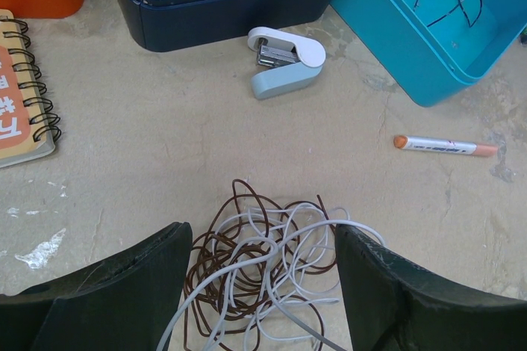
When the orange tray at (44, 7) and the navy tray at (174, 22) are compared, the object farther from the robot's fingertips is the orange tray.
Toward the stapler at (292, 54), the navy tray at (174, 22) needs a camera-frame move of 8.7 centimeters right, 0.7 centimeters down and 4.2 centimeters forward.
